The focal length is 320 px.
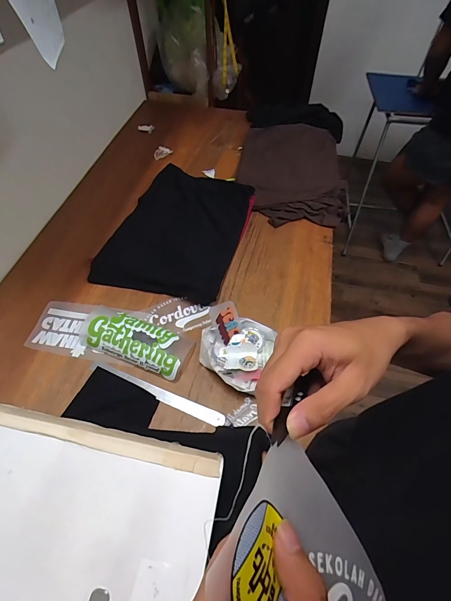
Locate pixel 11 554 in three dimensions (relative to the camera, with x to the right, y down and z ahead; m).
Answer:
(-0.280, 0.333, 0.416)

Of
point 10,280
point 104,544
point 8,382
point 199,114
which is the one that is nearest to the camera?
point 104,544

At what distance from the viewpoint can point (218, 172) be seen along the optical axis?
1208 mm

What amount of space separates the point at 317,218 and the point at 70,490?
963 millimetres

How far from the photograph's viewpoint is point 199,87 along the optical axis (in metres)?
1.377

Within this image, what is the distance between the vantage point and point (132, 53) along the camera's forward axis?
1.301 m

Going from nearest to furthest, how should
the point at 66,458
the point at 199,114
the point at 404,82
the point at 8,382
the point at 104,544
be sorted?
1. the point at 104,544
2. the point at 66,458
3. the point at 8,382
4. the point at 199,114
5. the point at 404,82

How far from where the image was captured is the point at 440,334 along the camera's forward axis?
1.035 feet

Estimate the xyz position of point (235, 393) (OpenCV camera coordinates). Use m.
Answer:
(0.023, 0.208, 0.710)

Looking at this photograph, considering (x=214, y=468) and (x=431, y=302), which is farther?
(x=431, y=302)

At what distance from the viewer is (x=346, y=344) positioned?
0.230 meters

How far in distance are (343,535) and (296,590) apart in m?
0.068

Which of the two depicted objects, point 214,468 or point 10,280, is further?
point 10,280

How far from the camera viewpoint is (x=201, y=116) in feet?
4.442

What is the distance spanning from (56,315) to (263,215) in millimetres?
684

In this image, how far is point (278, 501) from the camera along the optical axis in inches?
7.07

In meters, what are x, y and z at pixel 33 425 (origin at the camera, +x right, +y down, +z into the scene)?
(-0.303, 0.198, 0.502)

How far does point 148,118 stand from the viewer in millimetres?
1366

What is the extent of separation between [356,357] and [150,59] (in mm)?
1628

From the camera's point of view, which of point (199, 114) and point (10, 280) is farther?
point (199, 114)

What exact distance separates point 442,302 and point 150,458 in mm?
1933

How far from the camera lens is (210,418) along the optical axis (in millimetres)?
674
